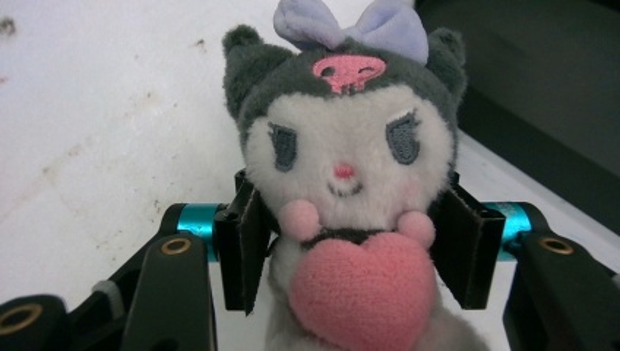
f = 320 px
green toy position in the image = green toy not found
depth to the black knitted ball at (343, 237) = not in the image
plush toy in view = yes
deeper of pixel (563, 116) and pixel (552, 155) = pixel (563, 116)
